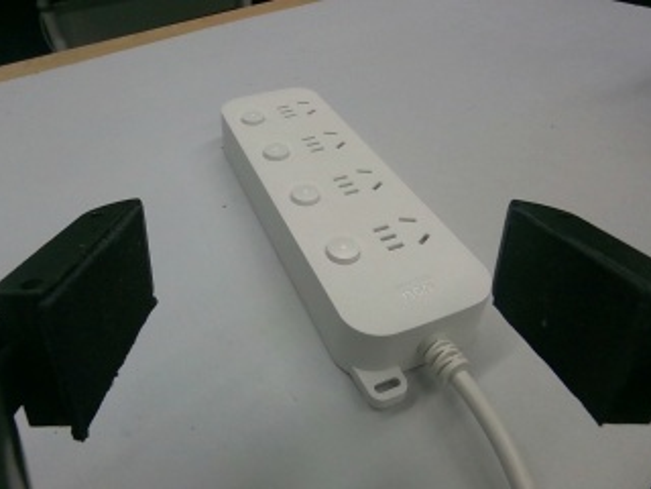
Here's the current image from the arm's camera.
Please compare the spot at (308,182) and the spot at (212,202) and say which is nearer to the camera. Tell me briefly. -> Closer: the spot at (308,182)
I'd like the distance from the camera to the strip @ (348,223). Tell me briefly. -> Somewhere near 8.2 inches.
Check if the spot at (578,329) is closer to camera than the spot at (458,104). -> yes
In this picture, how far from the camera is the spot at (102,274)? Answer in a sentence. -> It's roughly 3.1 inches from the lens.
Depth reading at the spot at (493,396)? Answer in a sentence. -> It's about 7.1 inches away.
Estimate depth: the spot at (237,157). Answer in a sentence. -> The camera is 10.6 inches from the spot at (237,157).
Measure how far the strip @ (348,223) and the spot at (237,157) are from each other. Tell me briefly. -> 3.9 inches
